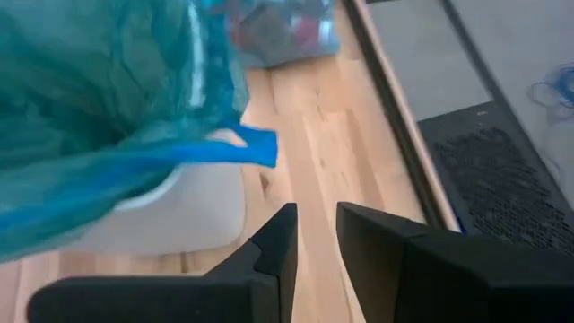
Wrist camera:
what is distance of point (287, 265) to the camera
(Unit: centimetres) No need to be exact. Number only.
7
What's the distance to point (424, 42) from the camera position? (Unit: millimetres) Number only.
1566
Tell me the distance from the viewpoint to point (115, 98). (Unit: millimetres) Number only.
178
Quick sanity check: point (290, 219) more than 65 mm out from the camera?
yep
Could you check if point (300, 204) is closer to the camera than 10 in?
nope
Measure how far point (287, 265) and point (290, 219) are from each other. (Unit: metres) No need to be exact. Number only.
0.02
